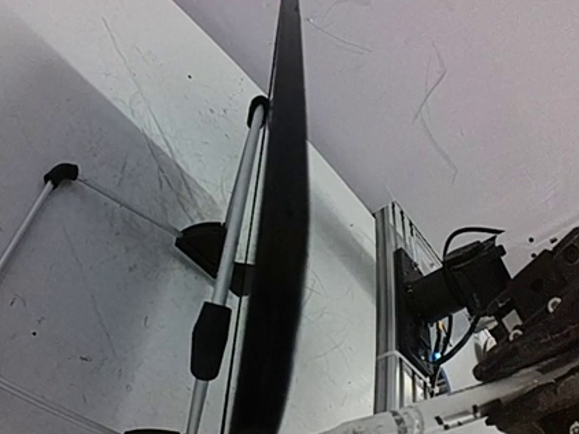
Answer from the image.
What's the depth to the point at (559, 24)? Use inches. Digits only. 21.7
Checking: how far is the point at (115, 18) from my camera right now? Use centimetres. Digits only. 43.2
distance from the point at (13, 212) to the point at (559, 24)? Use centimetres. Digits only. 68.3
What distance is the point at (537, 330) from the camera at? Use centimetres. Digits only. 13.5
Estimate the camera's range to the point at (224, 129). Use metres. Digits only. 0.484
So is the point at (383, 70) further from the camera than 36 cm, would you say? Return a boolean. true
